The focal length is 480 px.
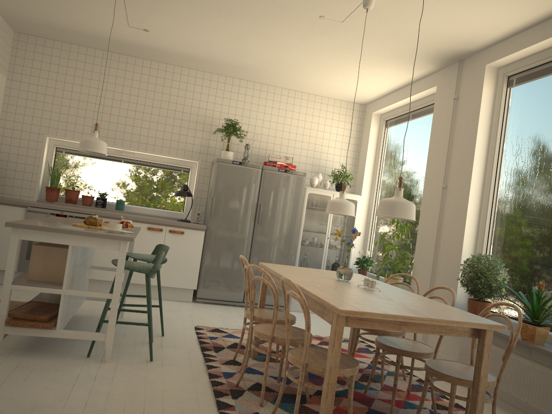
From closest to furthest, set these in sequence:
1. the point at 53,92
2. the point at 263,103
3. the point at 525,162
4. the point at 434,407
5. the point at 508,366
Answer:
the point at 434,407 < the point at 508,366 < the point at 525,162 < the point at 53,92 < the point at 263,103

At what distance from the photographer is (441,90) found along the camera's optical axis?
4.91 m

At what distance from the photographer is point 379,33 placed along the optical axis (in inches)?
169

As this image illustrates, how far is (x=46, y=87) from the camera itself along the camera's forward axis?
5.77 m

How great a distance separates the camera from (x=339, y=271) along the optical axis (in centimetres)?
334

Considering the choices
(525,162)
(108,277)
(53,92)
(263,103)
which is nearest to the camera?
(525,162)

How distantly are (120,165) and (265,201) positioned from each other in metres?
1.94

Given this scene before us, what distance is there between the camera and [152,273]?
343cm

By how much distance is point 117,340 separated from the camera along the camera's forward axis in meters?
3.77

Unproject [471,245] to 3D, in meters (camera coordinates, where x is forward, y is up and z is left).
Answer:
(4.23, -0.37, -1.73)

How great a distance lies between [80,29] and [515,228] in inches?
190

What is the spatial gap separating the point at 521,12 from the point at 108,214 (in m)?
4.42

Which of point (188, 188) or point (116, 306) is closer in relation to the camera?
point (116, 306)

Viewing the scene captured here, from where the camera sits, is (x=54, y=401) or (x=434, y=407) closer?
(x=54, y=401)

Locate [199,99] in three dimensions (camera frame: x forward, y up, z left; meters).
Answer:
(6.21, 1.35, 0.99)

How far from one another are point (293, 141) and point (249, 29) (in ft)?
7.02

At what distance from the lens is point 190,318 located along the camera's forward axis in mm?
4859

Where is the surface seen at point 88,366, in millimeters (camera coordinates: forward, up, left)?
(3125, -1064, 1225)

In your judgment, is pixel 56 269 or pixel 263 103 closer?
pixel 56 269

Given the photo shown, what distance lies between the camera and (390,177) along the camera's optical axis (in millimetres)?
6131

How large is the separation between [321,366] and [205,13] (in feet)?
11.0

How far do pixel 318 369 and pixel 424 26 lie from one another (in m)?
3.00

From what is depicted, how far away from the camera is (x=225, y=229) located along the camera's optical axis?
5764mm
